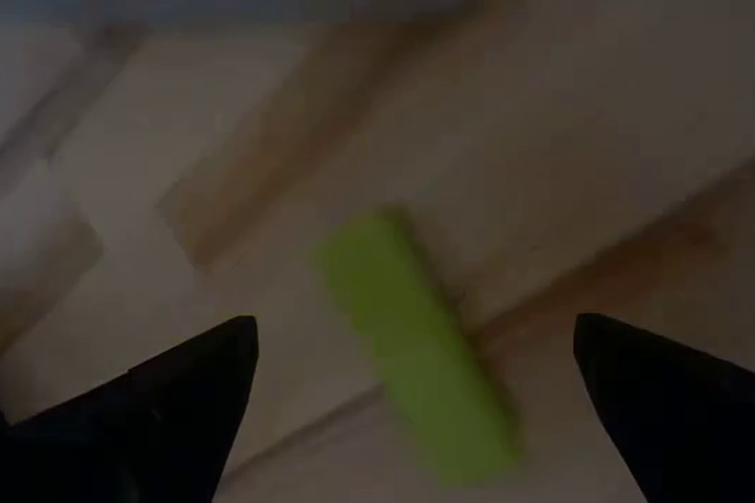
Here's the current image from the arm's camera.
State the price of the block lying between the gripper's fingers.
I can't tell the block's price from the photo.

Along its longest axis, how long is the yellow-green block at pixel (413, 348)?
A ruler laid along the yellow-green block at pixel (413, 348) would read about 8.0 centimeters.

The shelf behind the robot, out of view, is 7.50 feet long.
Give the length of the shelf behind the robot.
7.50 feet

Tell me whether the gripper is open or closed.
The gripper is open, with a wide gap between its two fingers.

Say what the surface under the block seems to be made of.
The surface seems to be made of wood, or something with a wood-look finish.

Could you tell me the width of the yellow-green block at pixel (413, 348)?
The estimated width of the yellow-green block at pixel (413, 348) is 2.7 centimeters.

